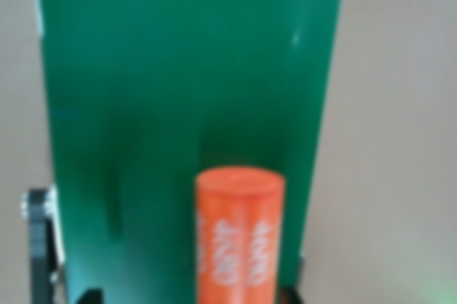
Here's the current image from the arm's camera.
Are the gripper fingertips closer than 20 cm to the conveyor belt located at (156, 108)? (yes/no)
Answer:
yes
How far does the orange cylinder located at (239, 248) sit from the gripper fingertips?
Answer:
It's 4.2 cm.
